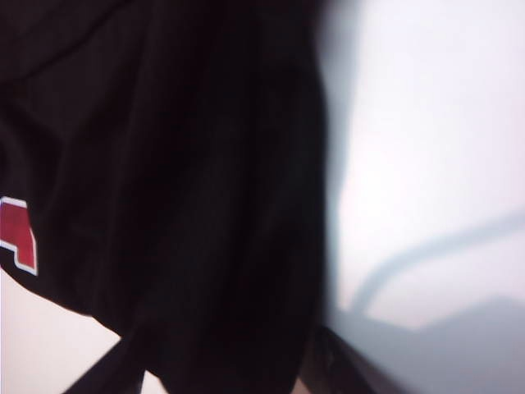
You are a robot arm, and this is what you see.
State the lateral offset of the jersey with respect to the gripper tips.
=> Measured left/right from the fingertips, the jersey sits 2.4 cm left.
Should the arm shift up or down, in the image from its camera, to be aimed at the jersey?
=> In the wrist camera frame, the gripper points at the jersey by going up.
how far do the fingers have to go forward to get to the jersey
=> Ignoring sideways offset, the jersey is ahead of the fingertips along the gripper's axis by 4.7 cm.
